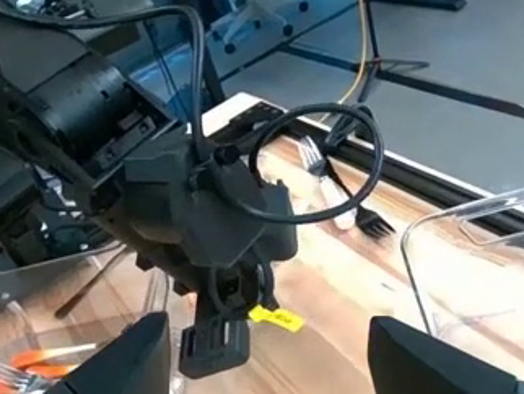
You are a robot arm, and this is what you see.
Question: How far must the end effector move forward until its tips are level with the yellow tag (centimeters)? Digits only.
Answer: 32.1

